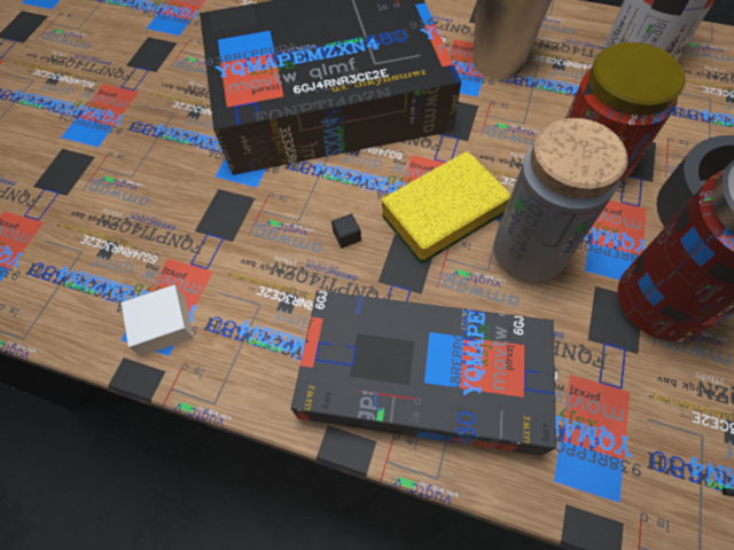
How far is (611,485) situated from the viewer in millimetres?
354

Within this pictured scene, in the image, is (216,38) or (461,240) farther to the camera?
(216,38)

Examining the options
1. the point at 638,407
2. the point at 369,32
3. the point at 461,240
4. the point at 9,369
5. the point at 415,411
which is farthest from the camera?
the point at 9,369

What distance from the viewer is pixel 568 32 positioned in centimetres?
57.0

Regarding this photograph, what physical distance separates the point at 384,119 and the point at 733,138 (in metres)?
0.301

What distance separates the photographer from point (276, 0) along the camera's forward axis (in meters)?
0.512

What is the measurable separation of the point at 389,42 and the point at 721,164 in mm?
320

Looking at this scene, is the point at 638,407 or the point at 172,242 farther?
the point at 172,242

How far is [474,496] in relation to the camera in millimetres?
353

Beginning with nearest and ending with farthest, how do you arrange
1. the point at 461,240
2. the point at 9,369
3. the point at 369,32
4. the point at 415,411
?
the point at 415,411 < the point at 461,240 < the point at 369,32 < the point at 9,369

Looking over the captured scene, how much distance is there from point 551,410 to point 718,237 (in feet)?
0.485

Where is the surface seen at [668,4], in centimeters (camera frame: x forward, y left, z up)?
(46.2, -27.6, 24.8)

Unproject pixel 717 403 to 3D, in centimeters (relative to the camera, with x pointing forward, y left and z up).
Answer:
(37.7, -26.2, -9.6)

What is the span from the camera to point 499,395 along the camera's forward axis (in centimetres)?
34.9

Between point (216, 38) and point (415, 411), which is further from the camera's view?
point (216, 38)

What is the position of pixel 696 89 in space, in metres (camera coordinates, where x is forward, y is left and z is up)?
(0.524, -0.342, 0.192)

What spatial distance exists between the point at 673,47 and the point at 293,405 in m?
0.497

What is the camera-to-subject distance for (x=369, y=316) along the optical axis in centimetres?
37.9

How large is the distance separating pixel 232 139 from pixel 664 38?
0.424 m

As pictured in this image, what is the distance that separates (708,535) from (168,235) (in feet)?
1.564

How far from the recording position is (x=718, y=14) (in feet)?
5.417

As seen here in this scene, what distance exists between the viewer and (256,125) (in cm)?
44.1

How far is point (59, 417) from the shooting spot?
1106 millimetres
